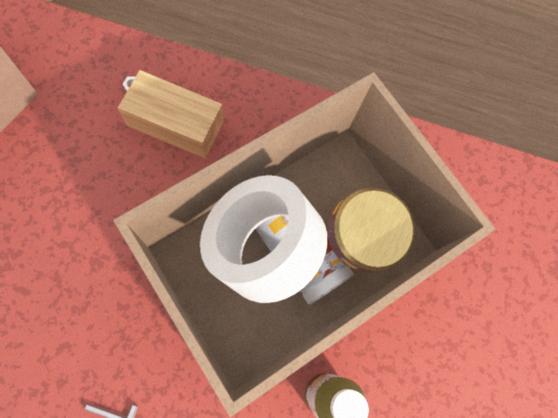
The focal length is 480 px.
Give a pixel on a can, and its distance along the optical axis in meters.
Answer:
[371,230], 0.479 meters

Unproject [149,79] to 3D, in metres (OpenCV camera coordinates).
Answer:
(-0.151, -0.151, 0.557)

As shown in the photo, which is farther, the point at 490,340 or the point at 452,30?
the point at 452,30

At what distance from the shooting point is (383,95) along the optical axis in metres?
0.493

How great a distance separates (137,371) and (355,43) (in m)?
1.213

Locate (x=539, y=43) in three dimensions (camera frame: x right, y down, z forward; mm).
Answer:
(816, -520, 1502)

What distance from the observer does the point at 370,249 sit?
0.476 metres

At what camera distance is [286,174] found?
1.921 ft

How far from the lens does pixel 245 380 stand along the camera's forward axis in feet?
1.693

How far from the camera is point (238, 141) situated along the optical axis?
1.955 ft

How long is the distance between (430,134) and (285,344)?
32.3 centimetres

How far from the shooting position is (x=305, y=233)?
0.412 m

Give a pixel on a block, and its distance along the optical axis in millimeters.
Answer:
(172,113), 548 millimeters

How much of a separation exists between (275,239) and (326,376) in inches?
5.80

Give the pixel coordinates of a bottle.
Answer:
(335, 397)

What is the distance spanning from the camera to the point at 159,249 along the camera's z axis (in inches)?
21.56

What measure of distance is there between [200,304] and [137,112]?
228 mm

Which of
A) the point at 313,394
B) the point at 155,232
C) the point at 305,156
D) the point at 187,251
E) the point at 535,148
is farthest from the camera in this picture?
the point at 535,148

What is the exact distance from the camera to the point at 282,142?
1.632 ft

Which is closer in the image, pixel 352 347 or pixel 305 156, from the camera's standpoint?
pixel 352 347
